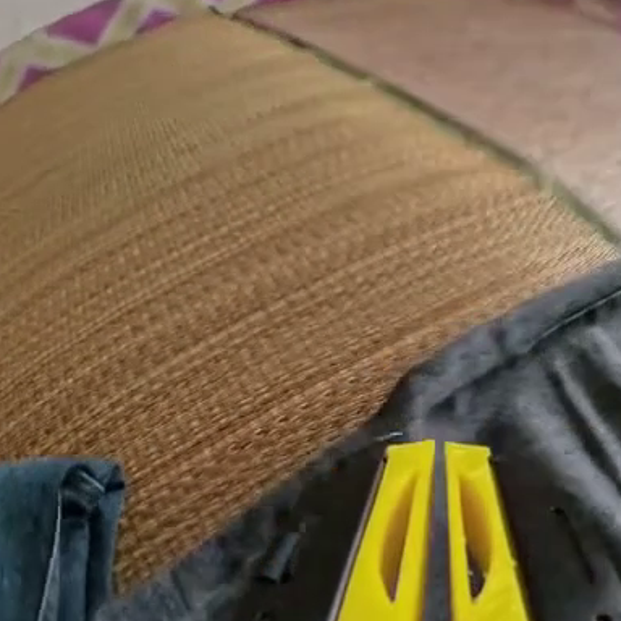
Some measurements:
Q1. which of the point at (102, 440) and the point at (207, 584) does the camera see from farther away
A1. The point at (102, 440).

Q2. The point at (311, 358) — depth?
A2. ~14.7 in.

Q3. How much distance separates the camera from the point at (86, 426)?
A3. ~14.7 in.

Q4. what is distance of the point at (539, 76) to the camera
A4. ~31.3 in.

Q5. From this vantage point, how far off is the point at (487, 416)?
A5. ~11.7 in.

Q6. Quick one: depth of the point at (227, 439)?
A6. ~13.1 in.

